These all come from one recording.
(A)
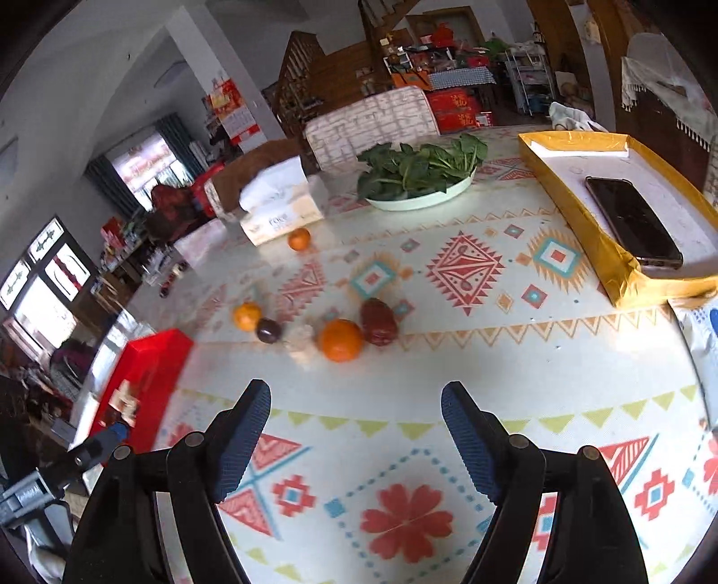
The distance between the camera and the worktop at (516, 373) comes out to 15.6 cm.
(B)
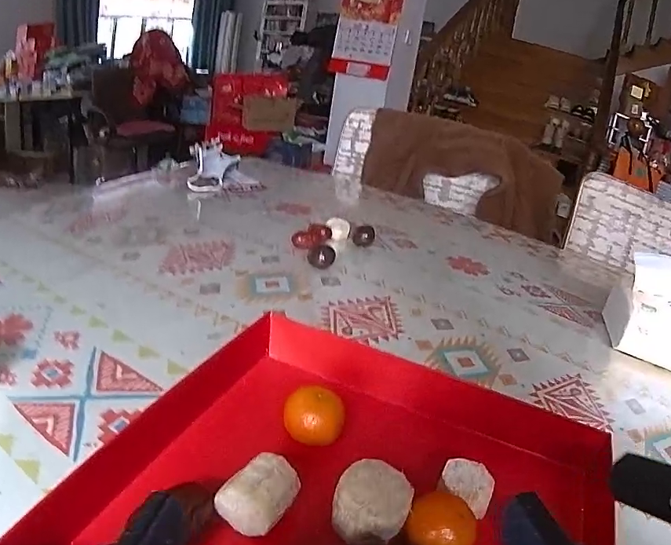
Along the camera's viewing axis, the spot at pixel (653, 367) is 40.0 cm out.
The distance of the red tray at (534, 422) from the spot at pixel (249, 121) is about 271.7 cm.
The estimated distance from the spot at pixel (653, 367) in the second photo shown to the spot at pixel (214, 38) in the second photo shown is 719.4 cm.
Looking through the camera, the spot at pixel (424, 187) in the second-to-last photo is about 30.1 cm away.
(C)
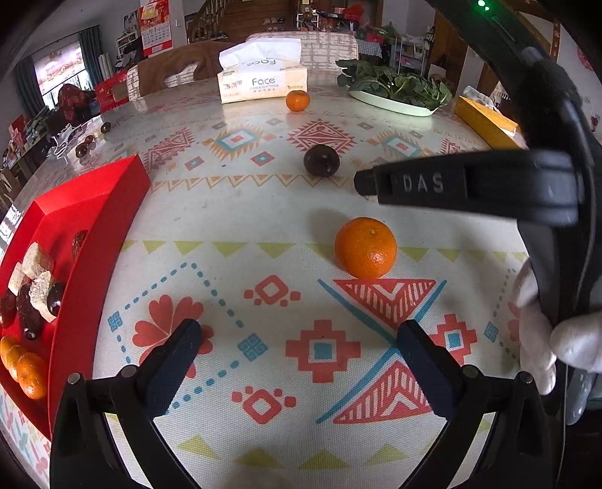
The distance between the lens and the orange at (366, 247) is 11.2 cm.
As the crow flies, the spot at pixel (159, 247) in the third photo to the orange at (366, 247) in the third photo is 13.7 cm.
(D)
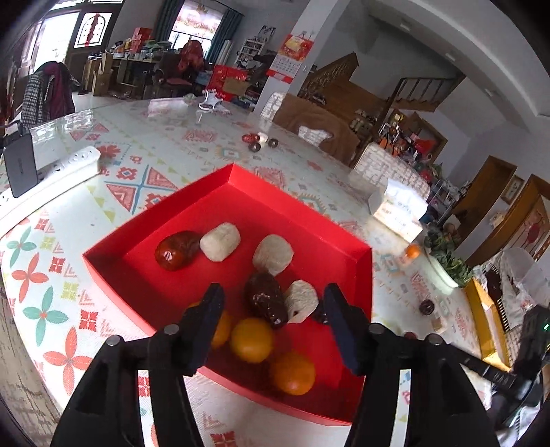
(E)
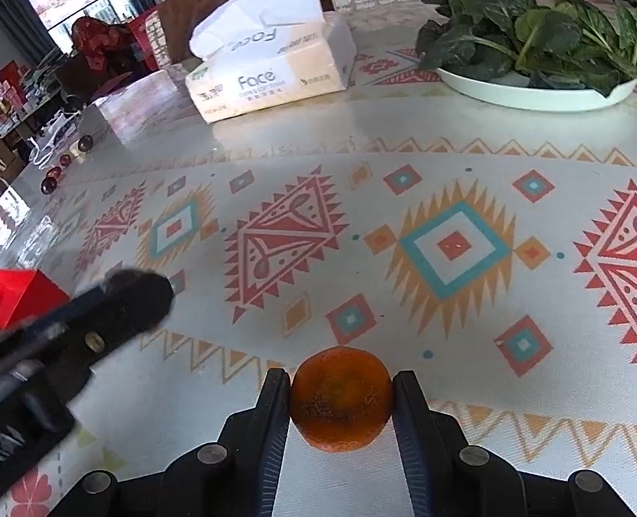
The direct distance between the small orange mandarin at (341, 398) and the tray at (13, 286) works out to 35.9 cm.
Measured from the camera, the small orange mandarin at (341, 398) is 10.5 cm away.
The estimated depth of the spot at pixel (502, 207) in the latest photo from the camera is 17.0 cm.
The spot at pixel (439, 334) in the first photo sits 20.2 cm from the camera.
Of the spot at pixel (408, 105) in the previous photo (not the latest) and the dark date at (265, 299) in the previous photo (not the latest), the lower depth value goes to the dark date at (265, 299) in the previous photo (not the latest).
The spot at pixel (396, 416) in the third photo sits 8.6 cm from the camera.
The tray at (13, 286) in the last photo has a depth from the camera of 29.4 cm.
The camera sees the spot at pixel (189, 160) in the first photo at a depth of 512.2 cm.
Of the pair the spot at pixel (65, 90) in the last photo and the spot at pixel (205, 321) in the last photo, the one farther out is the spot at pixel (65, 90) in the last photo.
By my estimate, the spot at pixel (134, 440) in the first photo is 22.2 cm from the camera.
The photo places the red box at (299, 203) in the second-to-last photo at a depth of 28.2 cm.
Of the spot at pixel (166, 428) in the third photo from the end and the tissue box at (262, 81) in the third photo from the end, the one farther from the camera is the tissue box at (262, 81) in the third photo from the end.
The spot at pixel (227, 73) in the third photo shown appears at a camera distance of 25.7 cm.
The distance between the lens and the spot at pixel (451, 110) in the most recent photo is 23.6 cm.
